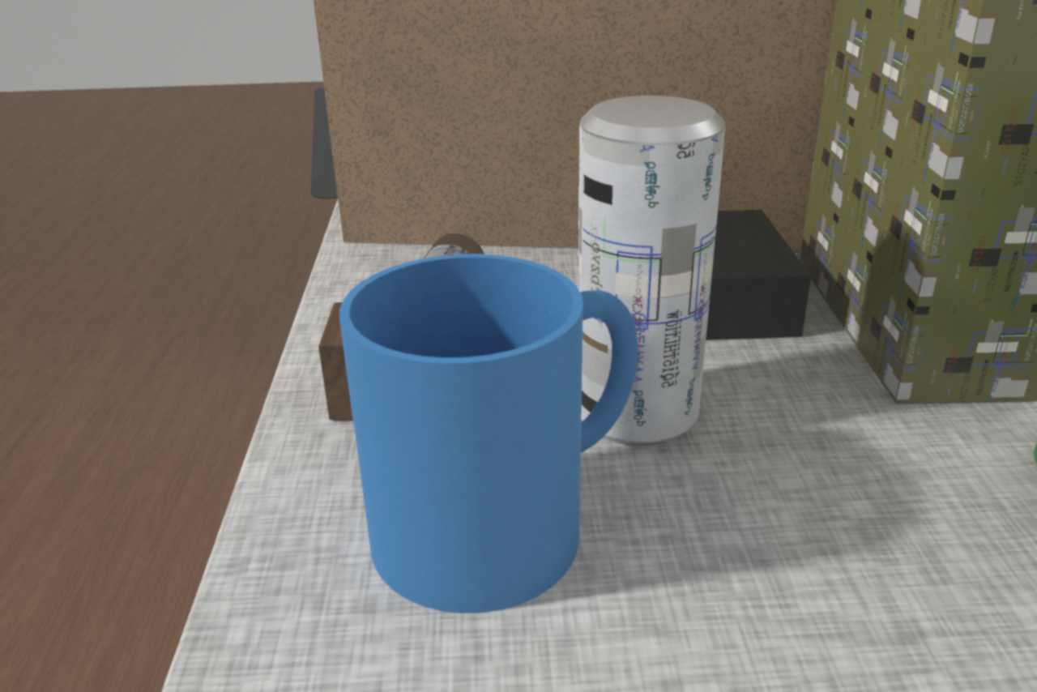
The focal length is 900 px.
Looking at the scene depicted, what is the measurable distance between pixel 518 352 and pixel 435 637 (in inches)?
3.96

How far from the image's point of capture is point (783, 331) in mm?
453

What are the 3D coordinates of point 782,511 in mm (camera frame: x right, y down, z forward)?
(99, 62, 339)

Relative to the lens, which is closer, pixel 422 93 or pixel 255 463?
pixel 255 463

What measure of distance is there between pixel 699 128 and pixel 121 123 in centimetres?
469.1

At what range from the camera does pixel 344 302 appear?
28.5 cm

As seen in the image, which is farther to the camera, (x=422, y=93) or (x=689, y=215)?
(x=422, y=93)

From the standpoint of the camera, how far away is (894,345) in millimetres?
399

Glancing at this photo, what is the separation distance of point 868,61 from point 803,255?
0.131 m

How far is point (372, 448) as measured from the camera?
0.280 metres

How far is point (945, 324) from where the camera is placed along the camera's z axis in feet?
1.248

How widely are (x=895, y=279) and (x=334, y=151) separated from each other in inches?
12.89

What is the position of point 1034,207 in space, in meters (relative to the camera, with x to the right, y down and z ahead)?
(0.203, -0.054, 0.355)

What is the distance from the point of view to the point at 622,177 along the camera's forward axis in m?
0.320

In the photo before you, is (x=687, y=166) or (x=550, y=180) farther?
(x=550, y=180)

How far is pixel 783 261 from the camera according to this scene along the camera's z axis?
0.452 m

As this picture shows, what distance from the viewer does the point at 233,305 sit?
264.1cm

